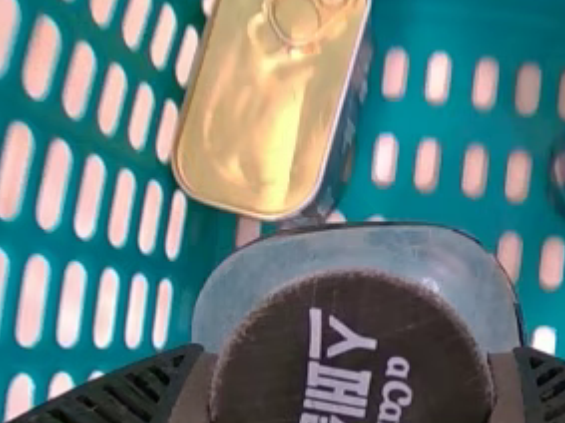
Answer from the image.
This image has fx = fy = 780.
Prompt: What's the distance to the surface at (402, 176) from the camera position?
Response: 32.5 centimetres

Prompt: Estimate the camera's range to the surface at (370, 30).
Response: 30.6 centimetres

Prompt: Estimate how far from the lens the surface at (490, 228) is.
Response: 31.6 centimetres

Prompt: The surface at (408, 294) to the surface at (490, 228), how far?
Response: 22.2 centimetres

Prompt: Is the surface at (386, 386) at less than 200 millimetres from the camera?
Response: yep

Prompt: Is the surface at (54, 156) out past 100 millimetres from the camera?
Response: yep

